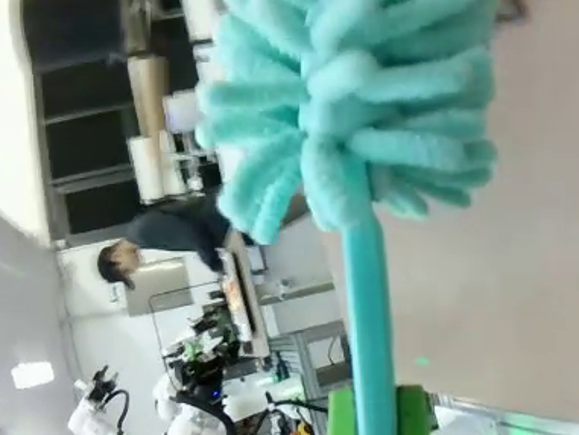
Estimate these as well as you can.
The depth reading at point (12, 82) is 5.22 metres.
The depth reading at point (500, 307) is 0.59 metres.
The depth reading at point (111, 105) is 6.34 metres.
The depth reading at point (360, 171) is 0.12 metres.
